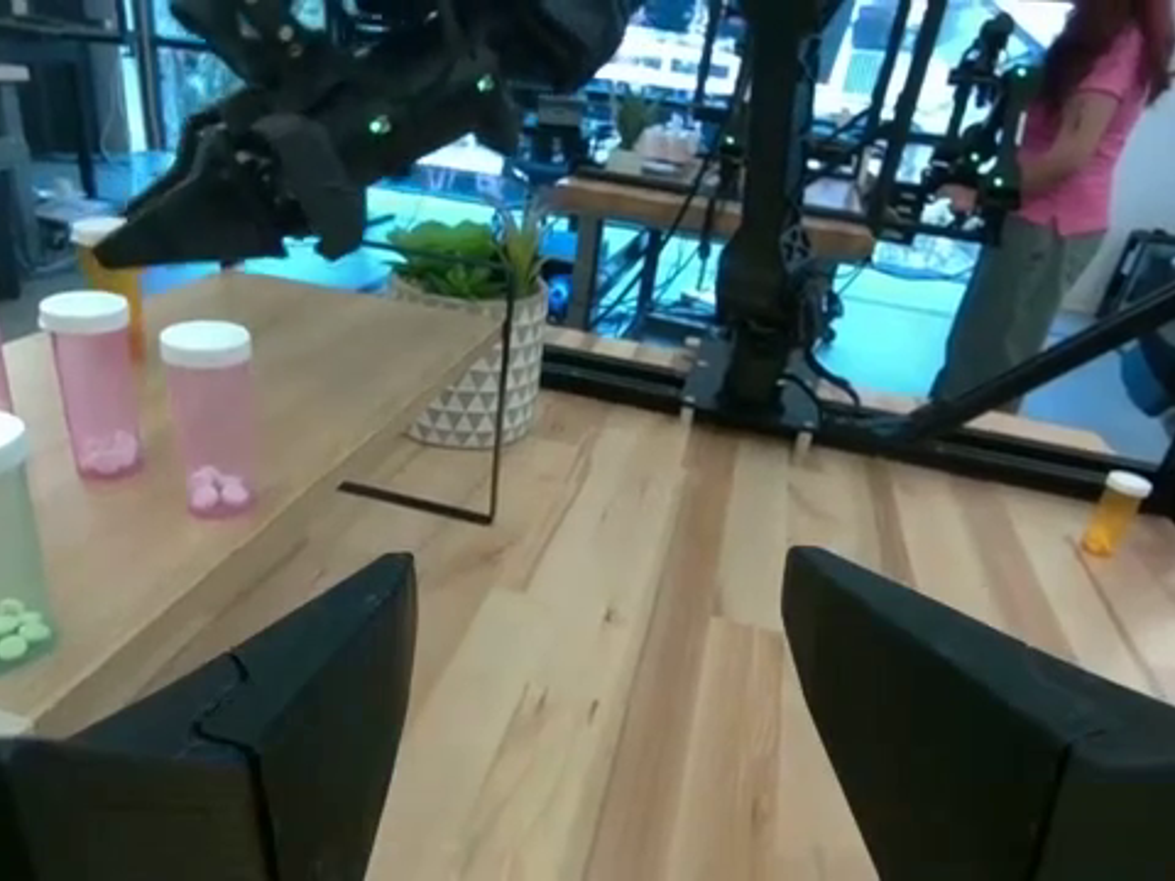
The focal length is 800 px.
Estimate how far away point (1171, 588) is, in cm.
57.2
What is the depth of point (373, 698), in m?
0.09
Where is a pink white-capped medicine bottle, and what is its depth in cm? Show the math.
Location: (206, 346)
Edge pixels: (203, 320), (218, 518)
Span in pixels = √((218 − 203)² + (518 − 320)²) = 199 px
True span ≈ 6.6 cm
Distance = focal length × true span / span in pixels = 800 × 6.6 / 199 = 26.5 cm
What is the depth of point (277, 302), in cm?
47.6
